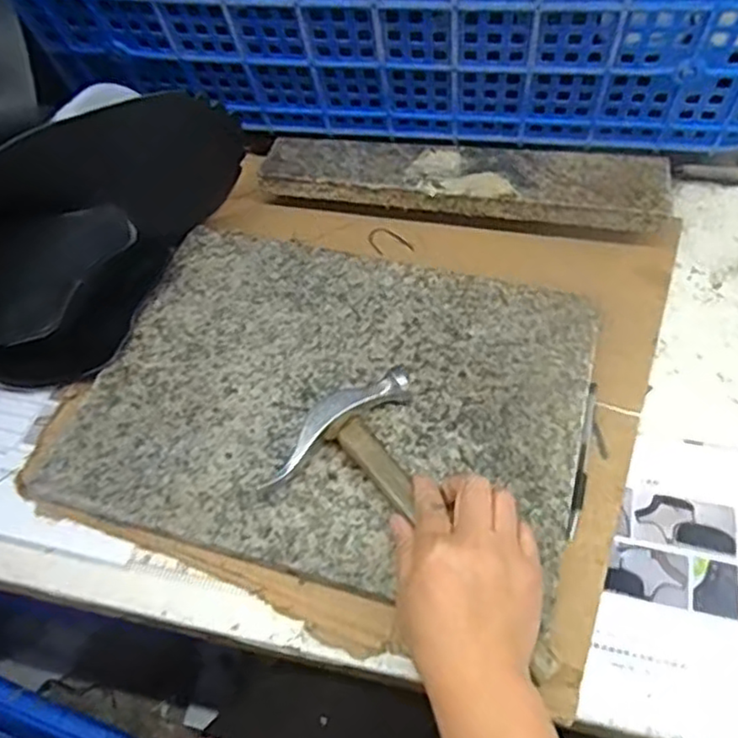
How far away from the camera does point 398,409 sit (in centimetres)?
53.7

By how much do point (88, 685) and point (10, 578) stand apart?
30.41 inches

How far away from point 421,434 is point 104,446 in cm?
25.1

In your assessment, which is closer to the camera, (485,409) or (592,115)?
(485,409)

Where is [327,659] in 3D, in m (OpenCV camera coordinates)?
(-0.028, 0.197, 0.459)

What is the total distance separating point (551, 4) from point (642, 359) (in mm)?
295

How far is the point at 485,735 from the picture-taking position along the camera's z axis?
0.357 metres

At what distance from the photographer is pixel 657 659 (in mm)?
446

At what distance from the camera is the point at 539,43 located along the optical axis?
0.558 m

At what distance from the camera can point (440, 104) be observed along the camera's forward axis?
0.649 metres

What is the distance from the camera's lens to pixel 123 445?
53.7 centimetres

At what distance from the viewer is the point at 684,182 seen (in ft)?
2.310

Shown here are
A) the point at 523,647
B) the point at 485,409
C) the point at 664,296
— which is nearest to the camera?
the point at 523,647

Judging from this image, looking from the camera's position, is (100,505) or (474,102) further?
(474,102)

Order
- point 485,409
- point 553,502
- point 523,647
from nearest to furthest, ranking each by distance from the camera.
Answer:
point 523,647
point 553,502
point 485,409

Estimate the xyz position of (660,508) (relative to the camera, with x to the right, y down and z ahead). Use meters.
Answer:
(0.217, 0.104, 0.503)

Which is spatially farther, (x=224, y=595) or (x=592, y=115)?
(x=592, y=115)

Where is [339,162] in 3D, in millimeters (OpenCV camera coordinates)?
(-30, -213, 696)

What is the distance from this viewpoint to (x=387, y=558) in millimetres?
470

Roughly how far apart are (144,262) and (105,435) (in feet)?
0.570

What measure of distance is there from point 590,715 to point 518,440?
0.621 ft

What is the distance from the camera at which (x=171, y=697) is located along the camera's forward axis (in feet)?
3.734
